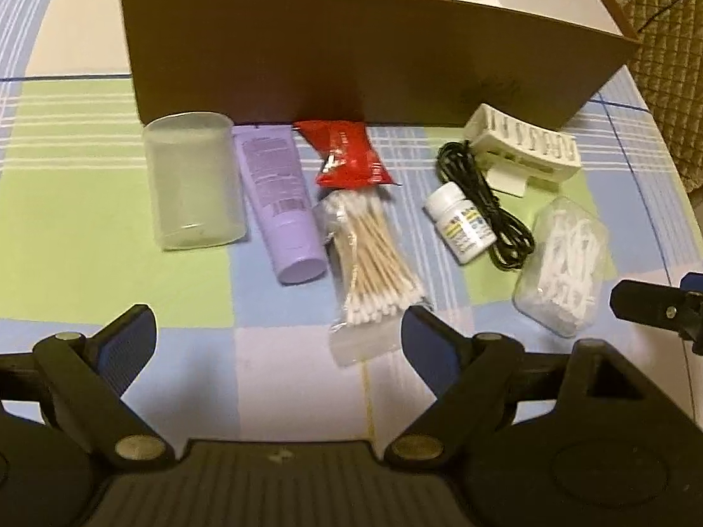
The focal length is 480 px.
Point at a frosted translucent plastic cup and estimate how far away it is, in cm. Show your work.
Pixel: (193, 179)
Opposite edges: (186, 112), (203, 247)
Span in pixels = √((203 - 186)² + (247 - 112)²) = 136 px
True span ≈ 7.9 cm
Distance from the camera = focal length · true span / span in pixels = 480 · 7.9 / 136 = 27.9 cm
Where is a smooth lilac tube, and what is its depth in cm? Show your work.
Pixel: (280, 208)
Opposite edges: (251, 211), (308, 196)
Span in pixels = √((308 - 251)² + (211 - 196)²) = 59 px
True span ≈ 3.3 cm
Distance from the camera = focal length · true span / span in pixels = 480 · 3.3 / 59 = 26.8 cm
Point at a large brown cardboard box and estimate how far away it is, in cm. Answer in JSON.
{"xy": [355, 48], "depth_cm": 24.7}
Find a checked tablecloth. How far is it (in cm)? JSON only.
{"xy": [37, 189], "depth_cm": 26.6}
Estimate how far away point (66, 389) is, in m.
0.074
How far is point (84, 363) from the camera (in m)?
0.085
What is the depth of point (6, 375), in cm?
8.1
